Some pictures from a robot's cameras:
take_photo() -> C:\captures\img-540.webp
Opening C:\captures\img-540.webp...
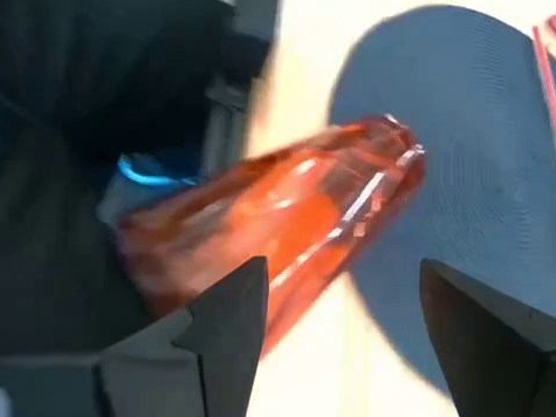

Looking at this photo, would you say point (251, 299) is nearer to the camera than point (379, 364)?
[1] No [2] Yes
[2]
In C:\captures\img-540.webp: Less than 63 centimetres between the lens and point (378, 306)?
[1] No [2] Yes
[2]
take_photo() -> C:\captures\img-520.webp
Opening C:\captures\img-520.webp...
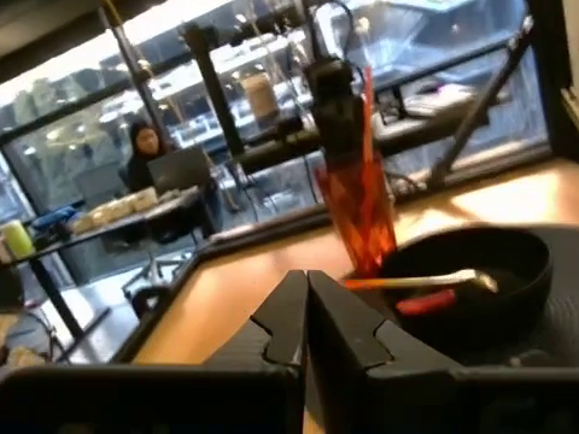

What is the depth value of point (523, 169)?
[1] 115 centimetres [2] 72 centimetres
[2]
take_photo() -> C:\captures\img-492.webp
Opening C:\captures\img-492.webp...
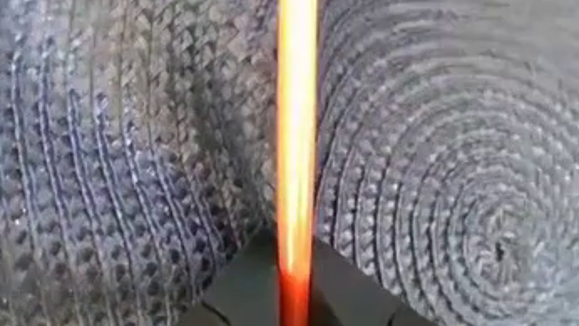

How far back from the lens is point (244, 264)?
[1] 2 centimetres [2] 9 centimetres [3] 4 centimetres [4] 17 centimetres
[2]
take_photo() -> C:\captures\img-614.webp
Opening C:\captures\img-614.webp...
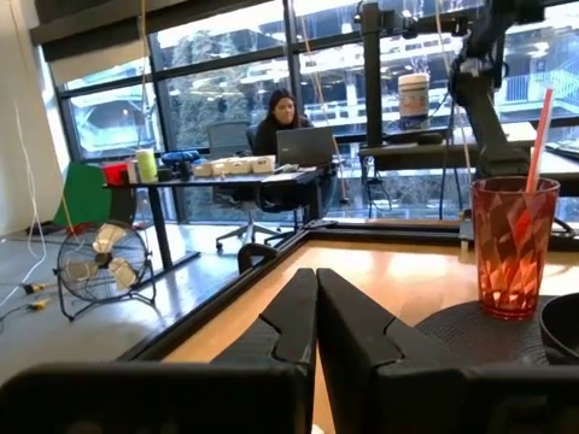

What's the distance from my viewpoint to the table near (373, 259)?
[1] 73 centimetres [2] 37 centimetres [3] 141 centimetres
[1]
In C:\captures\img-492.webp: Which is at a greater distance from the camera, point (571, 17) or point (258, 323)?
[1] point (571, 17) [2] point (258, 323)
[1]
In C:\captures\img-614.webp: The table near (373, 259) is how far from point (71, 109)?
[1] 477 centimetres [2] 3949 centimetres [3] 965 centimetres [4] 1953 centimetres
[1]
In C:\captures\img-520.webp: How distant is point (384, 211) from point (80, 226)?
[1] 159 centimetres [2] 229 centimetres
[2]
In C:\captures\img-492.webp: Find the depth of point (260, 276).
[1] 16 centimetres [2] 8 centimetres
[2]
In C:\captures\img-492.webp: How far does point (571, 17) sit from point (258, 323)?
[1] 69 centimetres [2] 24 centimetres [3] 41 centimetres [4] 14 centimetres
[4]
